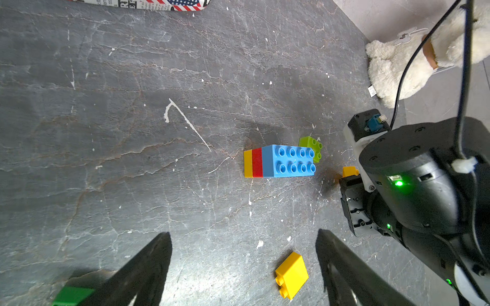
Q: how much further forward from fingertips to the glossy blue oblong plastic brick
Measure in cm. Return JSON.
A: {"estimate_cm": 9.3}
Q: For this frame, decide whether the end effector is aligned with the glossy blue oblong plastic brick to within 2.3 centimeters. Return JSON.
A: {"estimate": false}
